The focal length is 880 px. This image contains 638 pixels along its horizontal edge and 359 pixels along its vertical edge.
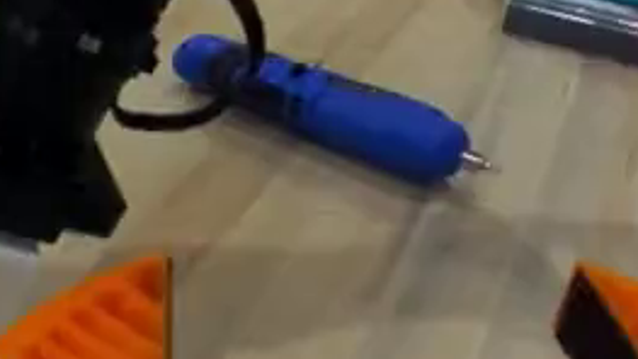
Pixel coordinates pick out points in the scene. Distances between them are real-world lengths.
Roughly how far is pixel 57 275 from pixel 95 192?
16.5 centimetres

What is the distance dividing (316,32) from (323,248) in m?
0.304

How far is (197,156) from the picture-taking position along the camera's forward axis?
55.4 cm

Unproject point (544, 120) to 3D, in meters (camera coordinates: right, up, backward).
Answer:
(0.159, 0.041, -0.687)

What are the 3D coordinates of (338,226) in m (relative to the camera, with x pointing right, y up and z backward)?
(0.010, -0.028, -0.518)

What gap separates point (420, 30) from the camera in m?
0.794

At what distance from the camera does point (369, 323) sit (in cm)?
45.0

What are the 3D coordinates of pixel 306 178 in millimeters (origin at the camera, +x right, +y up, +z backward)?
(-8, 0, -556)

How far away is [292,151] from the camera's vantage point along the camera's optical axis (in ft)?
1.907

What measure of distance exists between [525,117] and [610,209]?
0.116 m

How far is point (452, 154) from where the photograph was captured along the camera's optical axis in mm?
553

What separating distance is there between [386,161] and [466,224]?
6.1cm

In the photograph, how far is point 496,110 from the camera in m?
0.689

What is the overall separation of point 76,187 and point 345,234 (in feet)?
0.835

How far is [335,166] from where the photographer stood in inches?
22.70

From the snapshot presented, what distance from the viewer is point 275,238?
1.628 feet

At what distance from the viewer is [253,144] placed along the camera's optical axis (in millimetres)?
581
